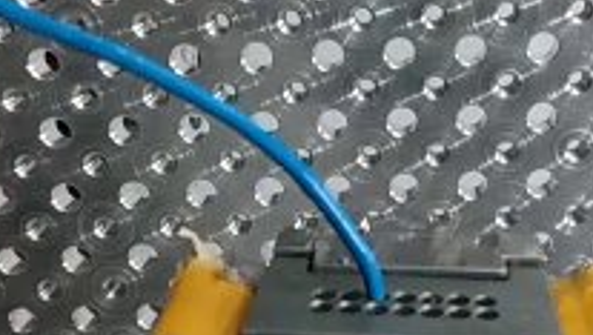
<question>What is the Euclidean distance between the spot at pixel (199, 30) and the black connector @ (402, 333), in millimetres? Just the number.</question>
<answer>142</answer>
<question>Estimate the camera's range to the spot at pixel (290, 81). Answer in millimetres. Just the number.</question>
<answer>237</answer>
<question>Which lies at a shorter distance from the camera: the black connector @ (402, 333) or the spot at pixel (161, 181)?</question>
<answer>black connector @ (402, 333)</answer>
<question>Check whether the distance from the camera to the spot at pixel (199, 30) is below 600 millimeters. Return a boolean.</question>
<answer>true</answer>
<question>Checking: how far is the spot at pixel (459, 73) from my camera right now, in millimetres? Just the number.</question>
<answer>232</answer>
